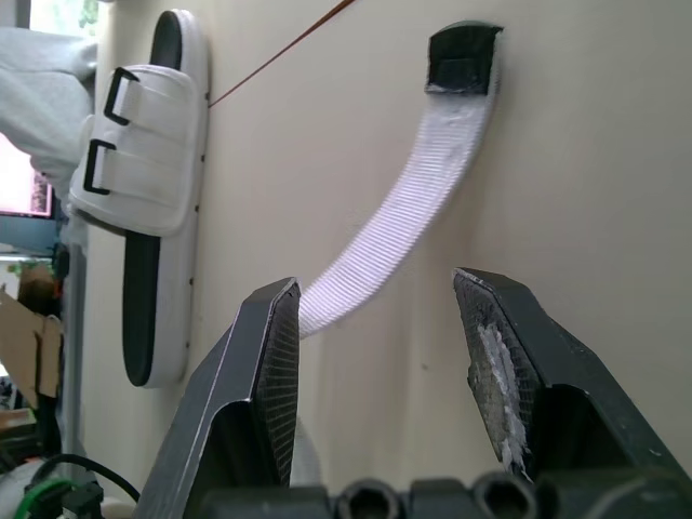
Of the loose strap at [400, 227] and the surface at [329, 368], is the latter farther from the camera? yes
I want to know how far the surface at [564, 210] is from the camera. 91 millimeters
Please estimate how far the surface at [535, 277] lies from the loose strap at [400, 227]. 40 millimeters
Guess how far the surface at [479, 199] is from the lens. 107 millimeters
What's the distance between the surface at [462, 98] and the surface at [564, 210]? 43 millimeters
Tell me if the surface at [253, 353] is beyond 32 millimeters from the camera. yes
